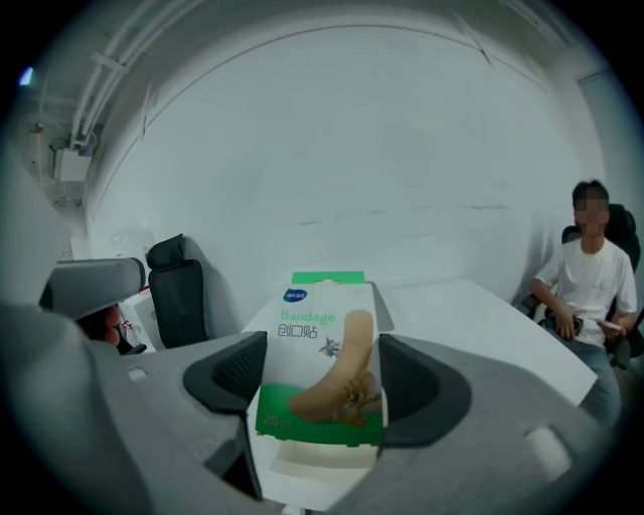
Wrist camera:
How distant is the package at x=322, y=352 from the point at x=194, y=334? 0.891 meters
At what distance from the camera does the package at x=322, y=352 appear? 0.078 meters
Check whether the distance from the camera to the point at x=218, y=173 is below 0.24 meters. Yes or no? no
i need the depth for the point at x=194, y=334 0.583 meters
How much distance separates the camera from the point at x=252, y=264? 0.654 meters
